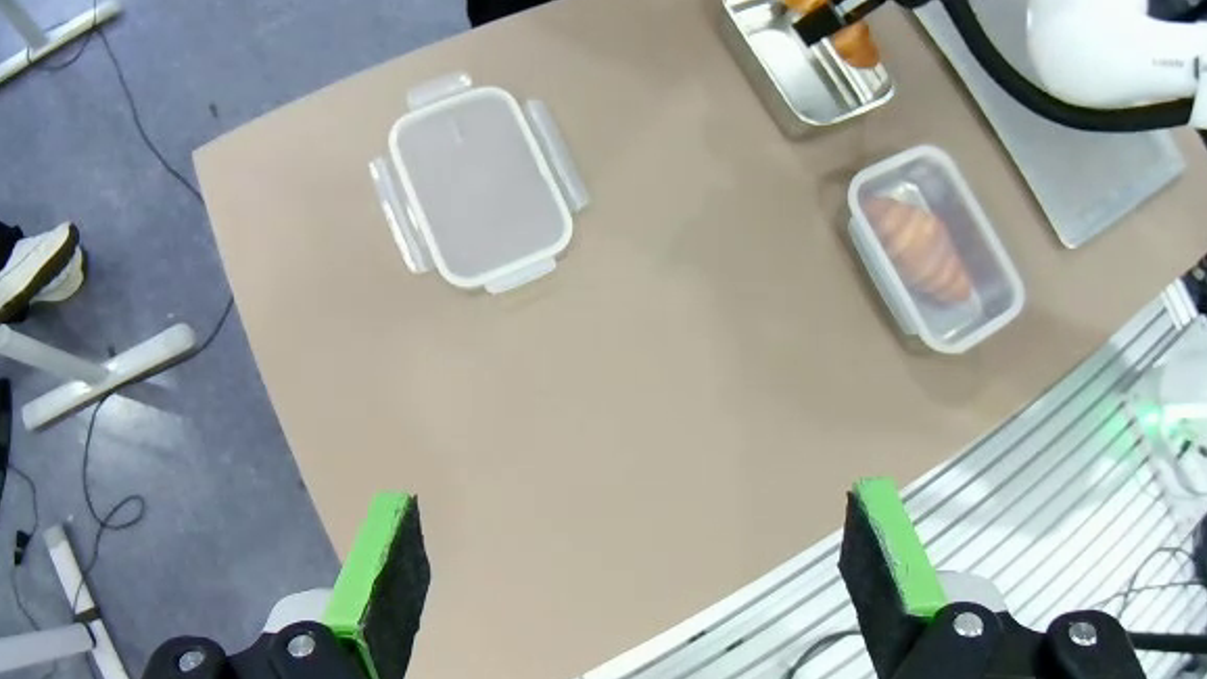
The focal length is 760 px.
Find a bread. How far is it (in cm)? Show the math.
Location: (915, 237)
Edges: (893, 198), (953, 304)
Span in the image = sqrt((953 - 893)^2 + (304 - 198)^2) = 122 px
Physical span: about 12.3 cm
Distance from the camera = focal length * physical span / span in the image = 760 * 12.3 / 122 = 76.6 cm
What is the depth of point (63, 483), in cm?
130.3
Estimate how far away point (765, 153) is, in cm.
74.2
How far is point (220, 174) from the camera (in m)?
0.658
